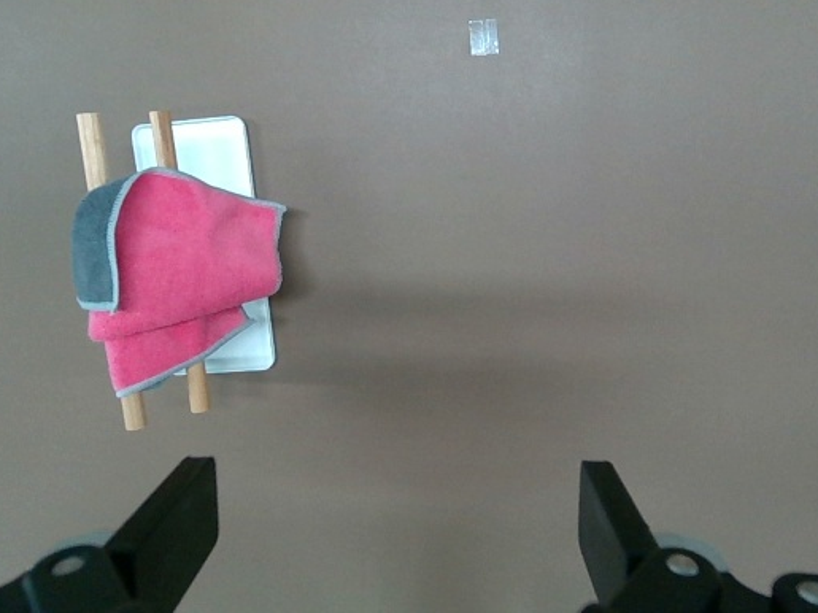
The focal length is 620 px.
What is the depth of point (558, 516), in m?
0.595
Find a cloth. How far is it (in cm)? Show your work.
Pixel: (172, 251)
Edge pixels: (83, 306), (281, 214)
Size in the image = √((281 − 83)² + (306 − 214)²) = 218 px
Physical size ≈ 16.6 cm
Depth = focal length × physical size ÷ size in the image = 620 × 16.6 ÷ 218 = 47.2 cm
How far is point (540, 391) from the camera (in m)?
0.578
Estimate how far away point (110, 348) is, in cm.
44.9
